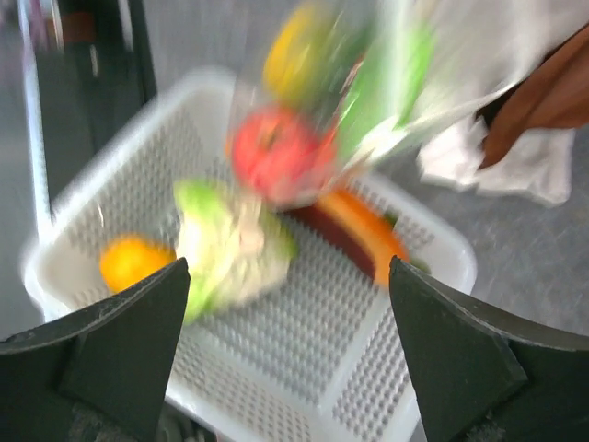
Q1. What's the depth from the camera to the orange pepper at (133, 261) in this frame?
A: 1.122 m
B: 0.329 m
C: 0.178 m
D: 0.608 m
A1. B: 0.329 m

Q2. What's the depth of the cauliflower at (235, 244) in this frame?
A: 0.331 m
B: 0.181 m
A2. A: 0.331 m

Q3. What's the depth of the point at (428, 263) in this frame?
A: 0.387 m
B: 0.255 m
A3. A: 0.387 m

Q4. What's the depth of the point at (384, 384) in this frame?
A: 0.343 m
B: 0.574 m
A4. A: 0.343 m

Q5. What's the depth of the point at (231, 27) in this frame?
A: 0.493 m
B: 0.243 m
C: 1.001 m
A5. A: 0.493 m

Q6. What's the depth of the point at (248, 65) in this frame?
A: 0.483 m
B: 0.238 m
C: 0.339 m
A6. A: 0.483 m

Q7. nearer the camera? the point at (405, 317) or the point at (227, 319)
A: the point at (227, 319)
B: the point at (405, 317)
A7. B: the point at (405, 317)

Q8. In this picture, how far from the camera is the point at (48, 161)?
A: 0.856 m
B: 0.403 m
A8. B: 0.403 m

